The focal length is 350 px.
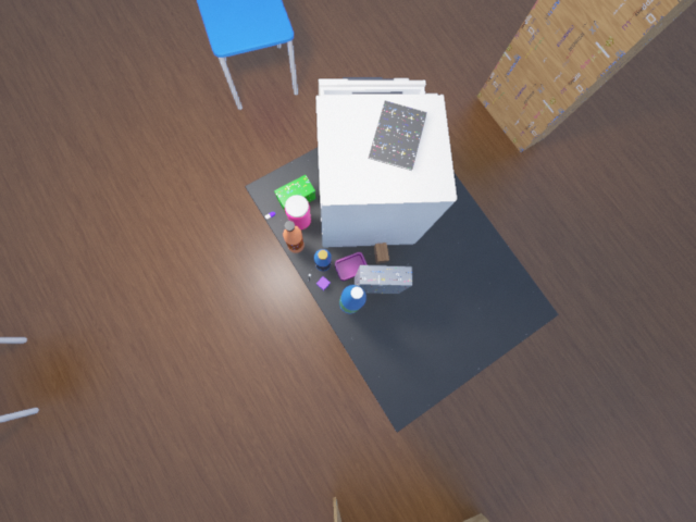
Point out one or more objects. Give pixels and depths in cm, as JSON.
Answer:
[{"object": "bottle", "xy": [293, 237], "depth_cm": 112.7}, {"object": "box", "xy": [296, 189], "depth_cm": 125.7}, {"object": "book", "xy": [397, 135], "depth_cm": 92.6}]

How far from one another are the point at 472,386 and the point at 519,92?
5.743 feet

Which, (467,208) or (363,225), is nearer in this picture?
(363,225)

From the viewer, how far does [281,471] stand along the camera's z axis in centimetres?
184.4

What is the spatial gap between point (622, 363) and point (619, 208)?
99.1 cm

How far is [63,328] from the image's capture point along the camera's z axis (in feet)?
6.323

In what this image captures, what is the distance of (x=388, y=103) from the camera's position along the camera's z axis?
944 mm

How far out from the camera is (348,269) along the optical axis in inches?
50.50

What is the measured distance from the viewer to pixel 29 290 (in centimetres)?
195.9

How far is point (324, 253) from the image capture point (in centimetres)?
114.5

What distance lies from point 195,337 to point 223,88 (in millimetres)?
1600

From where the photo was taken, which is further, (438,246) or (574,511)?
(574,511)

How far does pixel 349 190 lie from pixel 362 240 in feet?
1.196

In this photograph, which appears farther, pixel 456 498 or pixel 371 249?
pixel 456 498

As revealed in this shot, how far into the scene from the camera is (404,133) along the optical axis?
92.8 centimetres

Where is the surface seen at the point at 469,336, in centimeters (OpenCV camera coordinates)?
(43.6, 27.2, 126.0)

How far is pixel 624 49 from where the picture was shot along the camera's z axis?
1510 millimetres

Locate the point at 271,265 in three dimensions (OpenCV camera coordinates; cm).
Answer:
(-45.4, 2.9, 207.2)
